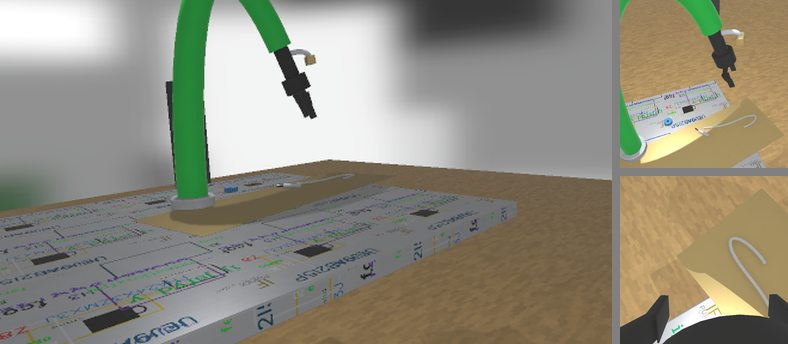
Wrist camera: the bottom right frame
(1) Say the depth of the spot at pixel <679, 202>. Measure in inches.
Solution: 42.0 in
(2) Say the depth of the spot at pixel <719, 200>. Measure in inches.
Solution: 41.6 in
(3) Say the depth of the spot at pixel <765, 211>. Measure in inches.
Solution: 12.5 in
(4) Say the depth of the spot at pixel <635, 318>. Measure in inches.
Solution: 37.5 in
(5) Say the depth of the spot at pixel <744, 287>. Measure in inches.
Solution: 11.5 in
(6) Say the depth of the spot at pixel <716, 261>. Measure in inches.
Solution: 11.9 in
